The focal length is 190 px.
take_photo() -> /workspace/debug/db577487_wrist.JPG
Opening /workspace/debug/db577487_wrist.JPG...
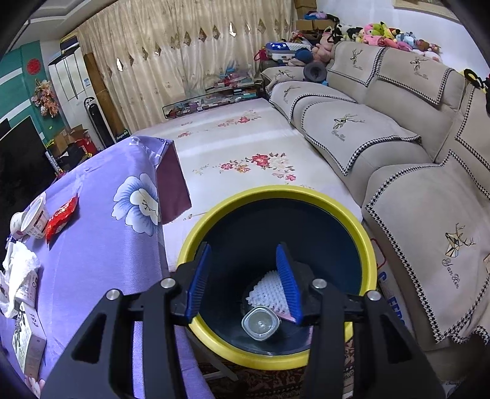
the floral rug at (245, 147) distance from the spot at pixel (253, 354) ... 127.1 cm
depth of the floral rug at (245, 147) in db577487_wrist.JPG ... 129.3 cm
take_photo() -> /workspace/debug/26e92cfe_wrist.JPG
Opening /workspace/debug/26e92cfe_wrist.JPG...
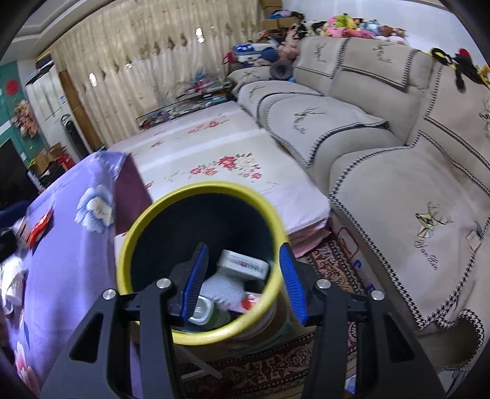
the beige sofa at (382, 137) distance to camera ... 70.8 cm
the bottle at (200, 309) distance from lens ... 25.6 cm
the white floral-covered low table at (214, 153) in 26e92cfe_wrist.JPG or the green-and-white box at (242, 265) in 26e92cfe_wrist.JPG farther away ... the white floral-covered low table
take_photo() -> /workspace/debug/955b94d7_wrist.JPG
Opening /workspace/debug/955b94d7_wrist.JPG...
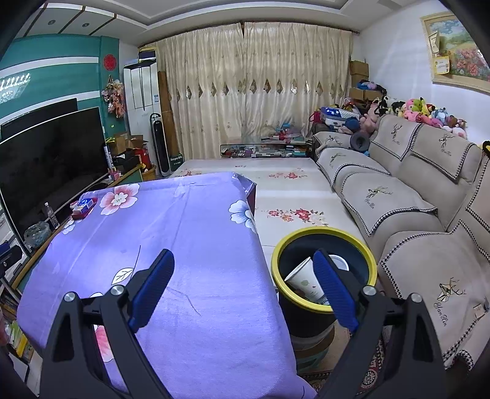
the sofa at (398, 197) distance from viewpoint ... 86.6 cm
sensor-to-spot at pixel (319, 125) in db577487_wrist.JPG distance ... 95.0 cm
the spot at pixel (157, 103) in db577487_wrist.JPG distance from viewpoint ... 225.9 cm
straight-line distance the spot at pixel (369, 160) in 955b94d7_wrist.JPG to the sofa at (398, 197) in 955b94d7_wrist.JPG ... 81.7 cm
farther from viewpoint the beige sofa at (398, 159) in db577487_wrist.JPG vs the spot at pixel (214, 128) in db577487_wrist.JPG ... the spot at pixel (214, 128) in db577487_wrist.JPG
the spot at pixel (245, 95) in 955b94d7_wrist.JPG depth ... 256.5 cm
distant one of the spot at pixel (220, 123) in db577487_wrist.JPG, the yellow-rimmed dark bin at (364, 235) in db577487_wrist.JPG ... the spot at pixel (220, 123) in db577487_wrist.JPG
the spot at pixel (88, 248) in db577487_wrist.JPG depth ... 18.6 cm
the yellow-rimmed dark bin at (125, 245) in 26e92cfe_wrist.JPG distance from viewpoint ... 23.3 cm
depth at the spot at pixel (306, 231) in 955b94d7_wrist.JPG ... 44.1 cm
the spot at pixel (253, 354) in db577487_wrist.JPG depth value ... 13.7 cm
